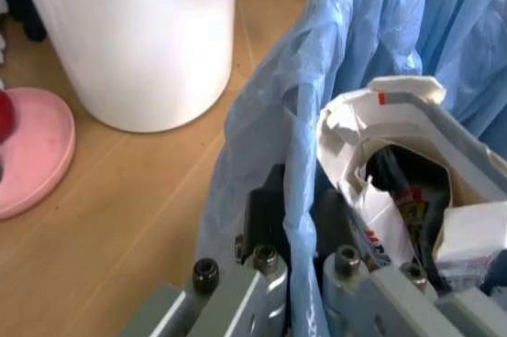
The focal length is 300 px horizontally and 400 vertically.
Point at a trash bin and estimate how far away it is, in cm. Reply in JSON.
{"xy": [141, 31], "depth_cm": 44.5}
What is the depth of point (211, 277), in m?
0.092
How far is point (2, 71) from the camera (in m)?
0.614
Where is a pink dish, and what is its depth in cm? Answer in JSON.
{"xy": [35, 157], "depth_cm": 52.6}
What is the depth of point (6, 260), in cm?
45.6
